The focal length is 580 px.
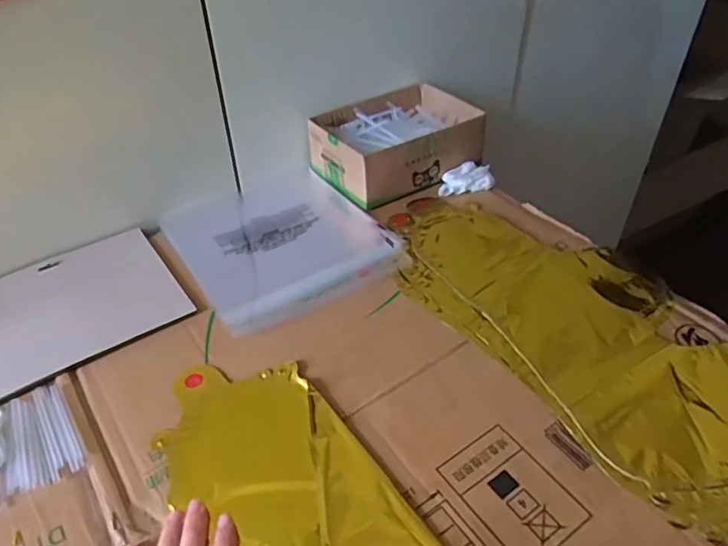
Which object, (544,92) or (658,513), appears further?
(544,92)

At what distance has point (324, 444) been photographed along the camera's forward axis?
1.436ft

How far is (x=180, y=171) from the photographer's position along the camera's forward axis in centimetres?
75.4

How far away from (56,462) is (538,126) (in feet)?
3.747

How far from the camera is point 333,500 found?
0.407 m

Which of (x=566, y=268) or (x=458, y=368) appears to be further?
(x=566, y=268)

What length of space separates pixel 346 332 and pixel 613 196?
38.28 inches

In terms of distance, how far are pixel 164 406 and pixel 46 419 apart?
0.091 metres

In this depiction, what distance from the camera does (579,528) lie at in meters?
0.397

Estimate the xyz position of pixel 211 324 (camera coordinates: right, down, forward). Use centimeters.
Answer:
(-14.4, 4.8, 54.1)

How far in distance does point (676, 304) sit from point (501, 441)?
0.810 feet

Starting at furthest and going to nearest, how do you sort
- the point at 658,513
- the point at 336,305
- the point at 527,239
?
the point at 527,239, the point at 336,305, the point at 658,513

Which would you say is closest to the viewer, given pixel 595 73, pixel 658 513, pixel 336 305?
pixel 658 513

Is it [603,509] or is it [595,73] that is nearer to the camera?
[603,509]

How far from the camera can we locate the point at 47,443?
443 millimetres

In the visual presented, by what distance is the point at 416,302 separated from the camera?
1.832ft

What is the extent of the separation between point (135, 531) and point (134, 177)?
48.1cm

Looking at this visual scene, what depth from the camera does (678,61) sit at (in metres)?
1.142

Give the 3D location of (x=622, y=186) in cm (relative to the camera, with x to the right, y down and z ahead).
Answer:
(56.5, -19.0, 127.1)

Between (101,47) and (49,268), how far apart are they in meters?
0.277

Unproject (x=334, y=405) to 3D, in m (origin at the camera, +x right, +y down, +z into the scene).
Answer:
(-0.024, 0.108, 0.470)

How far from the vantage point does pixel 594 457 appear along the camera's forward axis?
1.428 feet

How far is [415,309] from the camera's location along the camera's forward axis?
55.2 cm
